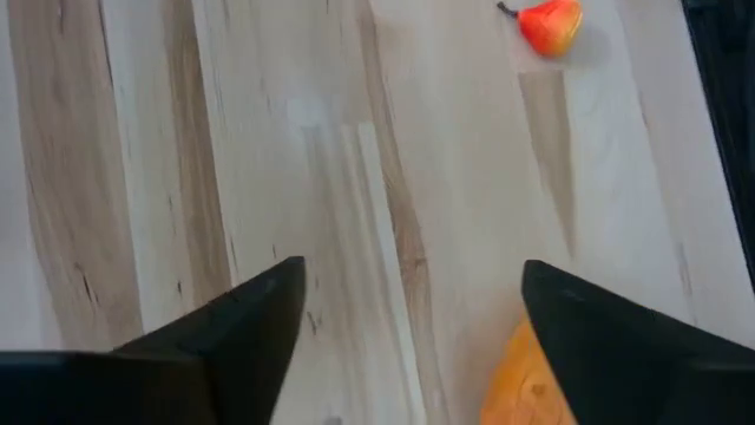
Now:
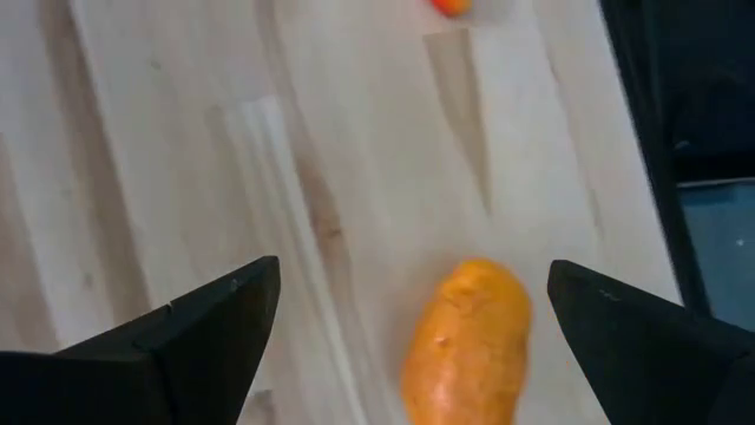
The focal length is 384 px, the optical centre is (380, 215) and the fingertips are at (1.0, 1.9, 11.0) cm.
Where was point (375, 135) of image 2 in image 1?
[466, 169]
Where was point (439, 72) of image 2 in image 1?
[532, 111]
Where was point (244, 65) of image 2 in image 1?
[345, 89]
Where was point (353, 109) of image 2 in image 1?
[446, 141]
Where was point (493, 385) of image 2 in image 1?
out of view
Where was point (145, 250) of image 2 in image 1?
[235, 262]
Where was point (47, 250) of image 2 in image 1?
[146, 255]
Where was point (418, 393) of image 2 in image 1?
out of view
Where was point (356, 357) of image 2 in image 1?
[429, 389]
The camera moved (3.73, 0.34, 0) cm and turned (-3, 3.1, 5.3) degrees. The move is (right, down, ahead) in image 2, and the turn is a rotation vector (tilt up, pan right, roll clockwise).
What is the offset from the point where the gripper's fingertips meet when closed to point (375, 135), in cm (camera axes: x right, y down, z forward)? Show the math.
Match in image 1: (466, 169)
Lens distortion: small
Corrected for the turn = (466, 169) rotated by (3, -3.1, -5.3) degrees = (440, 142)
Shift in x = 440 − 375 = 65 px
Pixels from centre = 440 − 380 = 60 px
Depth = (focal length × move right − pixels from centre × move ahead) ÷ shift = (384 × 3.73 − 60 × 0) ÷ 65 = (1432.32 − 0) ÷ 65 = 1432.32 ÷ 65 = 22.0 cm
Right of the camera = (x − centre x) × depth ÷ focal length = (375 − 380) × 22.0 ÷ 384 = -0.3 cm
Down from the camera = (y − centre y) × depth ÷ focal length = (135 − 215) × 22.0 ÷ 384 = -4.6 cm
From the fingertips = (right, down, depth) − fingertips = (-0.3, -4.6, 22.0) − (1.0, 1.9, 11.0) = (-1.3, -6.5, 11.0) cm
Between the fingers? no
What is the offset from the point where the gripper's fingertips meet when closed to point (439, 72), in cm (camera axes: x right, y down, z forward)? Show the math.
Match in image 1: (532, 111)
Lens distortion: small
Corrected for the turn = (532, 111) rotated by (3, -3.1, -5.3) degrees = (500, 79)
Shift in x = 500 − 439 = 61 px
Pixels from centre = 500 − 380 = 120 px
Depth = (focal length × move right − pixels from centre × move ahead) ÷ shift = (384 × 3.73 − 120 × 0) ÷ 61 = (1432.32 − 0) ÷ 61 = 1432.32 ÷ 61 = 23.5 cm
Right of the camera = (x − centre x) × depth ÷ focal length = (439 − 380) × 23.5 ÷ 384 = 3.6 cm
Down from the camera = (y − centre y) × depth ÷ focal length = (72 − 215) × 23.5 ÷ 384 = -8.8 cm
From the fingertips = (right, down, depth) − fingertips = (3.6, -8.8, 23.5) − (1.0, 1.9, 11.0) = (2.6, -10.7, 12.5) cm
Between the fingers? no
